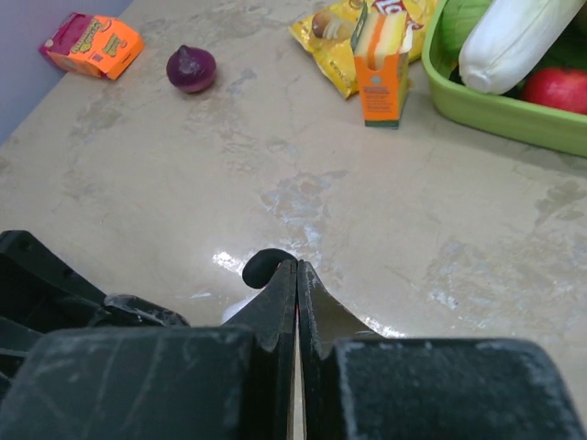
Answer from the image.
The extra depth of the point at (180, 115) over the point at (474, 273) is 7.0 in.
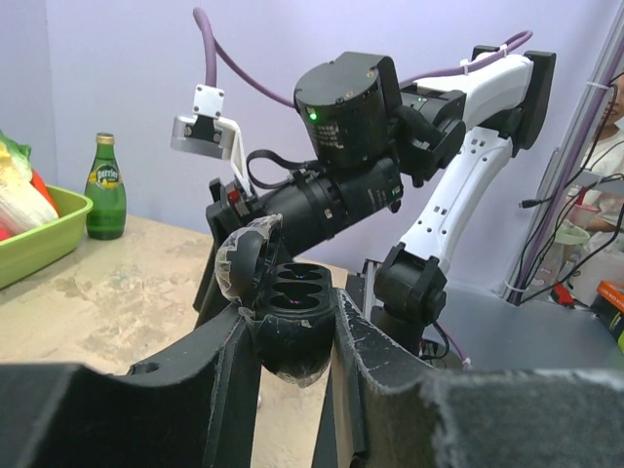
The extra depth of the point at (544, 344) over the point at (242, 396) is 21.4 in.
